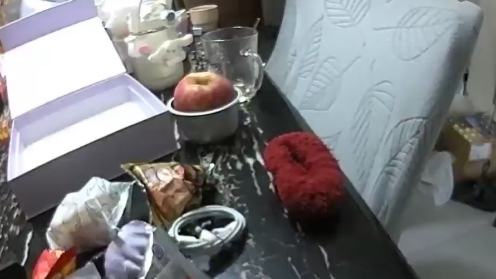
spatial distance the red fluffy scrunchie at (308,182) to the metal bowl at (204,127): 7 inches
